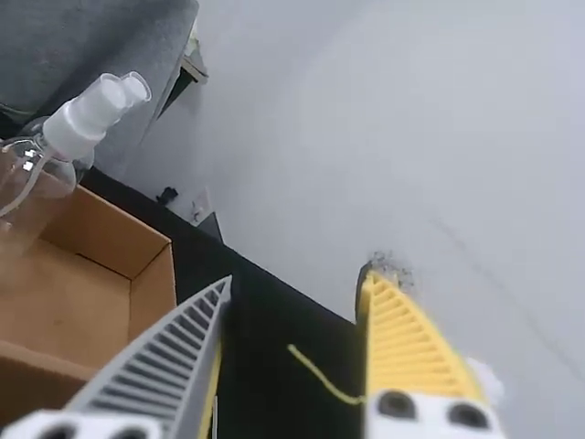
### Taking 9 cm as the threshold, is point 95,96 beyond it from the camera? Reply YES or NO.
YES

